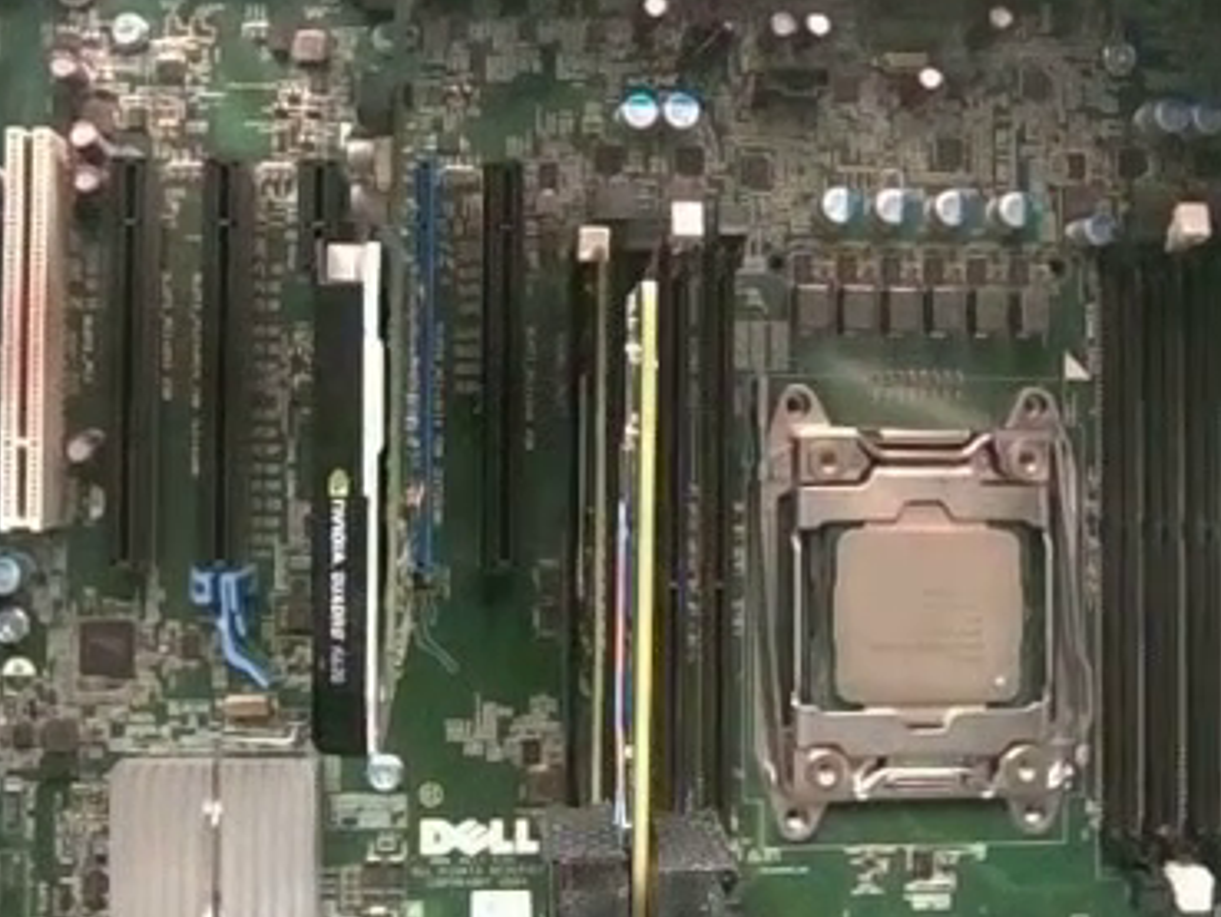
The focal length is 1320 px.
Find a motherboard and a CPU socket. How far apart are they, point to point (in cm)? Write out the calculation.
Motherboard: at (474, 428), depth ≈ 29.6 cm
CPU socket: at (924, 637), depth ≈ 29.4 cm
Gap in the image plane ≈ 11.1 cm
Depth gap = 29.6 − 29.4 = 0.2 cm
Straight-line distance = √(gap in the image plane² + depth gap²) = √(11.1² + 0.2²) = 11.1 cm
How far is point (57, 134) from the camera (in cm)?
29.0
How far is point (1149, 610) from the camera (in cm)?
30.4
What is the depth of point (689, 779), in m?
0.294
